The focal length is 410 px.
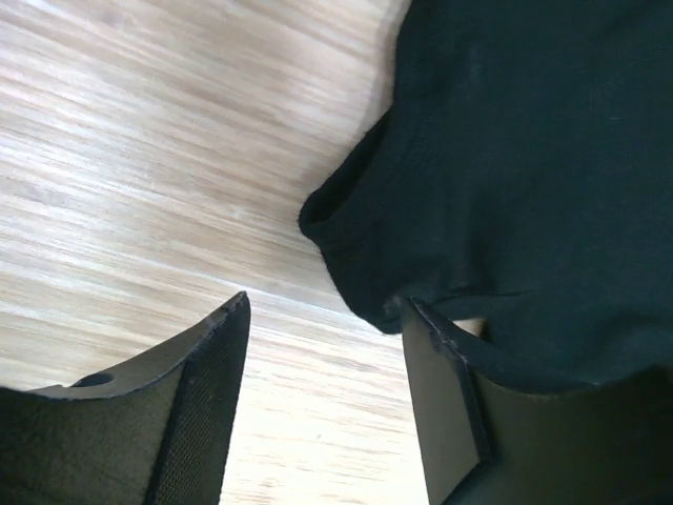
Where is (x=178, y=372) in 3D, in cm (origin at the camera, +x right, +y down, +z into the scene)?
(-3.1, 2.3, 8.0)

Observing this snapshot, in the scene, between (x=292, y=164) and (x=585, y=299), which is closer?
(x=292, y=164)

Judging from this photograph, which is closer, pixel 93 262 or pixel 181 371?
pixel 181 371

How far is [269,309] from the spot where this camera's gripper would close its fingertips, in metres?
0.047

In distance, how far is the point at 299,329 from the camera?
19.2 centimetres

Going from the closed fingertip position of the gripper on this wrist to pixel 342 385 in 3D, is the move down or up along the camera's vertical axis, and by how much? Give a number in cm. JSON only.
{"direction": "down", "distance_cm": 4.8}

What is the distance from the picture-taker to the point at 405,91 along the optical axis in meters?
0.159

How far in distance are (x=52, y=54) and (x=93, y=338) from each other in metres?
0.111

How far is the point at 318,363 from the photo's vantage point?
7.90 inches

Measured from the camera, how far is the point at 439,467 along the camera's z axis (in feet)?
0.337

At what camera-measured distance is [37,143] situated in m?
0.148

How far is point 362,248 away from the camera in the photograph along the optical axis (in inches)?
7.07

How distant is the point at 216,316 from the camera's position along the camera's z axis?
0.121 m

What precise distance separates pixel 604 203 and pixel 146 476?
21.3 centimetres

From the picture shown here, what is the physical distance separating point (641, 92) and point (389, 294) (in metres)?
0.141

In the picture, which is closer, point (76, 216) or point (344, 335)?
point (76, 216)

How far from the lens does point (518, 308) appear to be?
0.206 meters

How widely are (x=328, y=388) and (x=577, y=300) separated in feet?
0.447

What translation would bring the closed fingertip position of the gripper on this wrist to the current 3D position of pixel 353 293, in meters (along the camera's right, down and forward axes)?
(0.011, -0.001, 0.038)

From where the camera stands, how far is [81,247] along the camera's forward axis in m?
0.163

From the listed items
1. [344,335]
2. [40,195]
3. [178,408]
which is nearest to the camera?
[178,408]

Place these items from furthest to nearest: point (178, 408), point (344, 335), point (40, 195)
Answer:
point (344, 335)
point (40, 195)
point (178, 408)

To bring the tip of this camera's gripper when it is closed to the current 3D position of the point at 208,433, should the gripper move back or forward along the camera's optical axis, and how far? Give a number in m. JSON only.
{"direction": "back", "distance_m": 0.050}

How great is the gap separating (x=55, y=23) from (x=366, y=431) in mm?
221

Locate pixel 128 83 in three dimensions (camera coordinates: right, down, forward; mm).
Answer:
(-75, -61, 146)

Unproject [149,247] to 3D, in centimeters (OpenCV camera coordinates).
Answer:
(-7.7, -0.3, 16.8)

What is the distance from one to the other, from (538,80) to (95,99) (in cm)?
17.1
